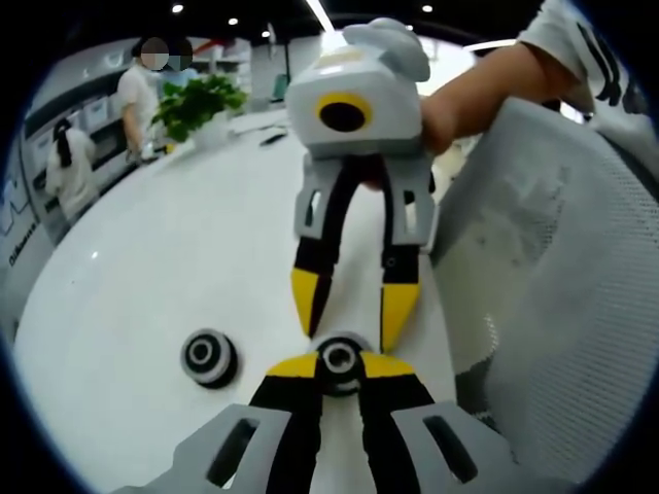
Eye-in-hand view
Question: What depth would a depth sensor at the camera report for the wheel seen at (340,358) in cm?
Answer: Looking through the camera, the wheel seen at (340,358) is about 13 centimeters away.

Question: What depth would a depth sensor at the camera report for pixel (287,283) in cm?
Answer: Looking through the camera, pixel (287,283) is about 19 centimeters away.

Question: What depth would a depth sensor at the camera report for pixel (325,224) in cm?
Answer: Looking through the camera, pixel (325,224) is about 14 centimeters away.

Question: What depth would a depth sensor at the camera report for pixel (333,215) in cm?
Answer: Looking through the camera, pixel (333,215) is about 15 centimeters away.

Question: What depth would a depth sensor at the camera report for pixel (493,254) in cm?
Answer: Looking through the camera, pixel (493,254) is about 16 centimeters away.

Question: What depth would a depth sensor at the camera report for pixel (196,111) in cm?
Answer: Looking through the camera, pixel (196,111) is about 49 centimeters away.

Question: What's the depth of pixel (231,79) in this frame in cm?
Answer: In this image, the depth of pixel (231,79) is roughly 52 centimeters.

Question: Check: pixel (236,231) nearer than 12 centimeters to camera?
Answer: No.

